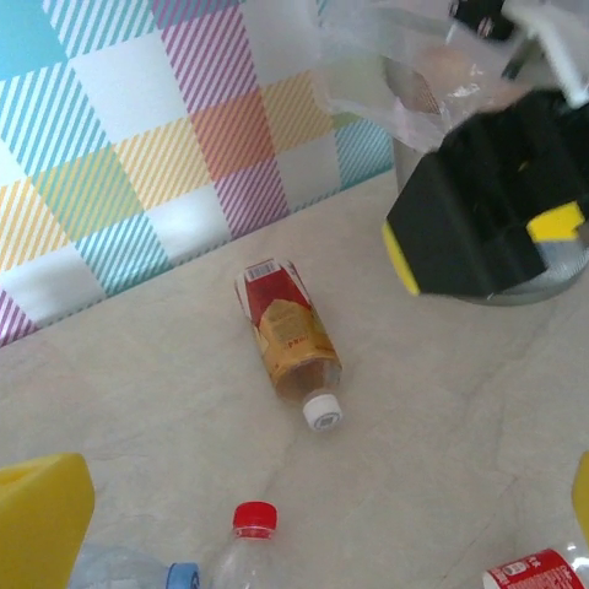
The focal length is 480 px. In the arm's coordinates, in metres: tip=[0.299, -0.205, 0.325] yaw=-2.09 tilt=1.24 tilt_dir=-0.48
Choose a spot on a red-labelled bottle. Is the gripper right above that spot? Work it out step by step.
Red-labelled bottle: pixel (540, 571)
Going straight down, the gripper lands: below the picture
Gap right in the picture: about 0.102 m
Gap up in the picture: about 0.045 m
Picture right, in the arm's axes = (cos(yaw), sin(yaw)) = (cos(-2.09), sin(-2.09)) = (-0.496, -0.868)
Picture up, in the arm's axes = (-sin(yaw), cos(yaw)) = (0.868, -0.496)
Move = gap right * picture right + gap up * picture up = 0.102 * (-0.496, -0.868) + 0.045 * (0.868, -0.496) = (-0.012, -0.111) m
Target = tip + move = (0.299, -0.205) + (-0.012, -0.111) = (0.287, -0.316) m
Length of the move = sqrt((-0.012)^2 + (-0.111)^2) = 0.112 m
Lined up (within 0.02 m)? 0.112 >= 0.02, so no
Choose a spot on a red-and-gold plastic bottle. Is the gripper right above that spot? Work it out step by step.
Red-and-gold plastic bottle: pixel (290, 334)
Going straight down, the gripper lands: below the picture
Gap right in the picture: about -0.060 m
Gap up in the picture: about 0.239 m
Picture right, in the arm's axes = (cos(yaw), sin(yaw)) = (cos(-2.09), sin(-2.09)) = (-0.496, -0.868)
Picture up, in the arm's axes = (-sin(yaw), cos(yaw)) = (0.868, -0.496)
Move = gap right * picture right + gap up * picture up = -0.060 * (-0.496, -0.868) + 0.239 * (0.868, -0.496) = (0.237, -0.066) m
Target = tip + move = (0.299, -0.205) + (0.237, -0.066) = (0.536, -0.271) m
Length of the move = sqrt(0.237^2 + (-0.066)^2) = 0.246 m
Lined up (within 0.02 m)? 0.246 >= 0.02, so no
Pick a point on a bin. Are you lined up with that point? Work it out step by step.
Bin: pixel (399, 76)
Going straight down, the gripper lands: below the picture
Gap right in the picture: about 0.047 m
Gap up in the picture: about 0.330 m
Picture right, in the arm's axes = (cos(yaw), sin(yaw)) = (cos(-2.09), sin(-2.09)) = (-0.496, -0.868)
Picture up, in the arm's axes = (-sin(yaw), cos(yaw)) = (0.868, -0.496)
Move = gap right * picture right + gap up * picture up = 0.047 * (-0.496, -0.868) + 0.330 * (0.868, -0.496) = (0.263, -0.204) m
Target = tip + move = (0.299, -0.205) + (0.263, -0.204) = (0.562, -0.409) m
Length of the move = sqrt(0.263^2 + (-0.204)^2) = 0.333 m
Lined up (within 0.02 m)? 0.333 >= 0.02, so no
